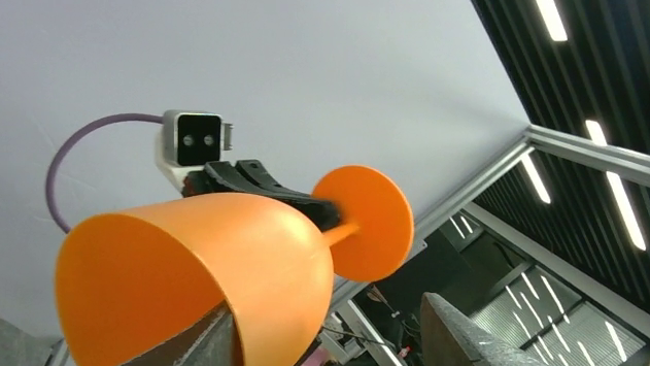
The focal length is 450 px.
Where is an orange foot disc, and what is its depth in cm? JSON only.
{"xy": [369, 254], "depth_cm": 28.0}
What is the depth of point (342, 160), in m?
0.806
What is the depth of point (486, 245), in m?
5.068
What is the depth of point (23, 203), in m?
0.689
